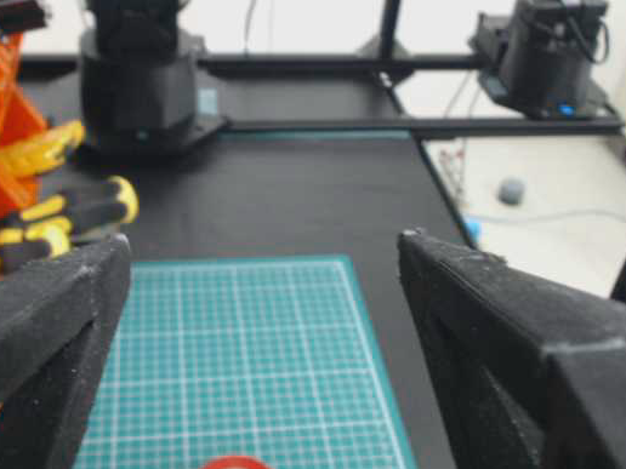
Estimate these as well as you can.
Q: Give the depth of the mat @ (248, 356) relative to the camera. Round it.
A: 24 inches.
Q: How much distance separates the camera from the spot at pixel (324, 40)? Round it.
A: 87 inches.
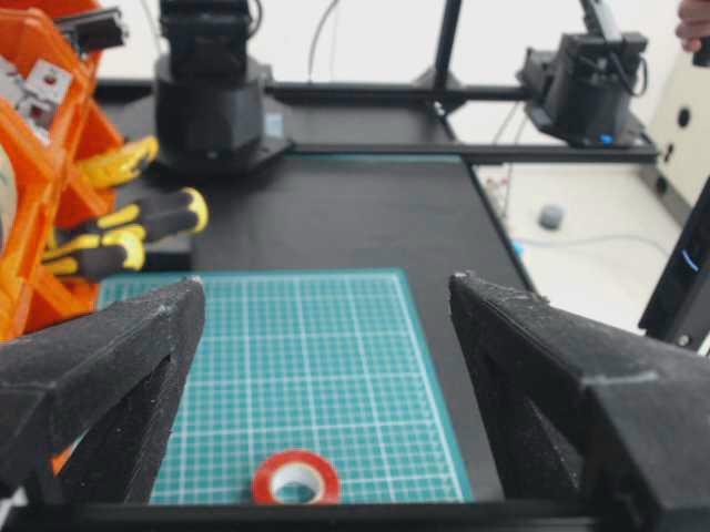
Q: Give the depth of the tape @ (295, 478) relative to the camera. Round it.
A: 20 inches.
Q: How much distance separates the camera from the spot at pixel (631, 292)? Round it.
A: 77 inches.
